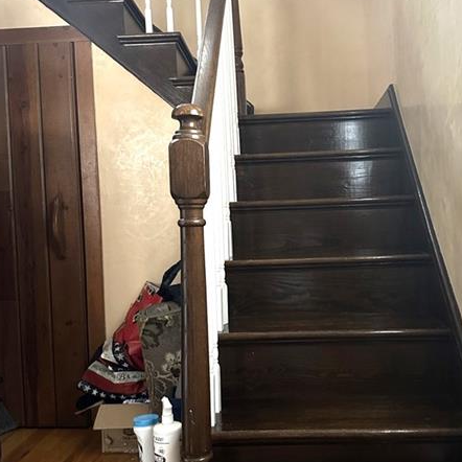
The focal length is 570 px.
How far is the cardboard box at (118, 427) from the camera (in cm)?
285.0
